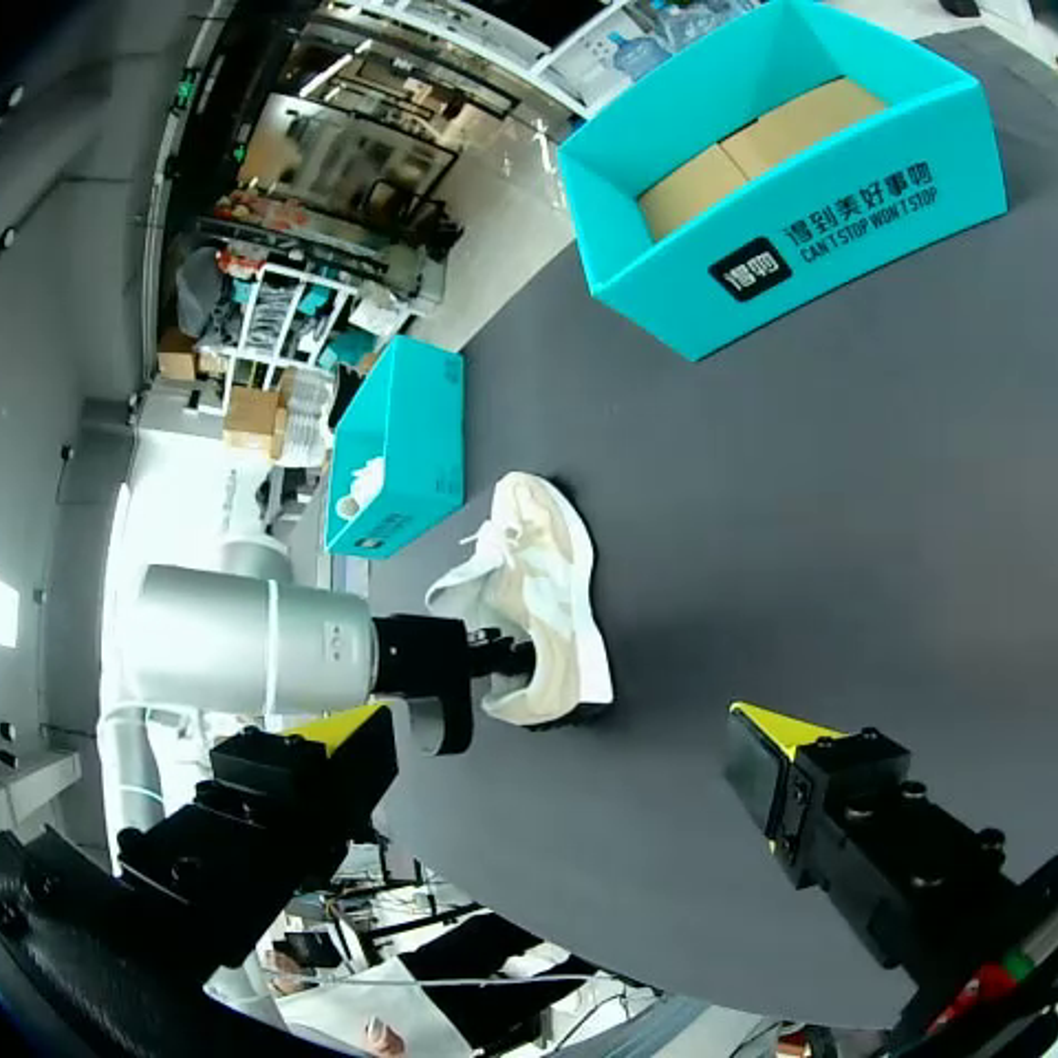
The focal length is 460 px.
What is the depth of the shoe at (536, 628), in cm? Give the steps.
Physical size ≈ 21.1 cm
Edge pixels: (484, 523), (577, 709)
Size in the image = √((577 - 484)² + (709 - 523)²) = 208 px
Depth = focal length × physical size / size in the image = 460 × 21.1 / 208 = 46.7 cm
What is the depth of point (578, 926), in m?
0.426
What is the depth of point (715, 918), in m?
0.309
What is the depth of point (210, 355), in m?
3.346
